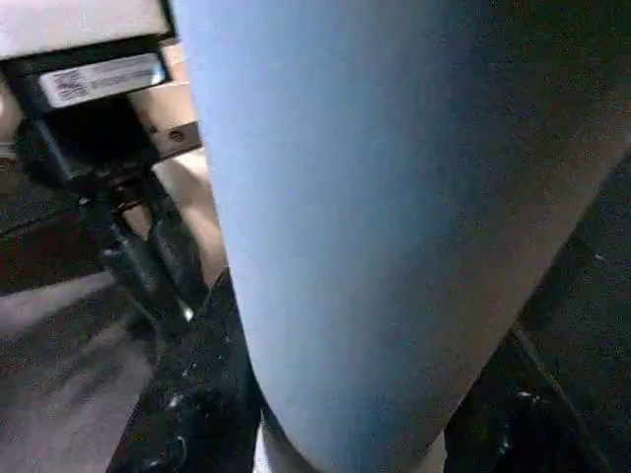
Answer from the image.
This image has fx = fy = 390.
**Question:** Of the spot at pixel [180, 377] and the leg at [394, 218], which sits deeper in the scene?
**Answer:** Of the spot at pixel [180, 377] and the leg at [394, 218], the one farther from the camera is the spot at pixel [180, 377].

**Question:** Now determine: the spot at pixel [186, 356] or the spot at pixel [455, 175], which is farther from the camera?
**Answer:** For the spot at pixel [186, 356] versus the spot at pixel [455, 175], the deeper object is the spot at pixel [186, 356].

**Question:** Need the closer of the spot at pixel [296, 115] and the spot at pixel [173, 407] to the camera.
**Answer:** Comparing the spot at pixel [296, 115] and the spot at pixel [173, 407], the smaller distance from the camera belongs to the spot at pixel [296, 115].

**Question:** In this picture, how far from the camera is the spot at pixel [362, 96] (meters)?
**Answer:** In this image, the depth of the spot at pixel [362, 96] is roughly 0.037 m.

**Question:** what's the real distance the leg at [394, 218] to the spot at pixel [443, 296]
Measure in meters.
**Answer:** The leg at [394, 218] and the spot at pixel [443, 296] sit about 0.014 m from each other.

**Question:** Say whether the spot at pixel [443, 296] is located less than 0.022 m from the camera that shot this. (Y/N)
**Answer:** N

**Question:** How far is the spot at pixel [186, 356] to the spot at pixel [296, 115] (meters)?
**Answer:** From the spot at pixel [186, 356] to the spot at pixel [296, 115] it is 0.050 m.

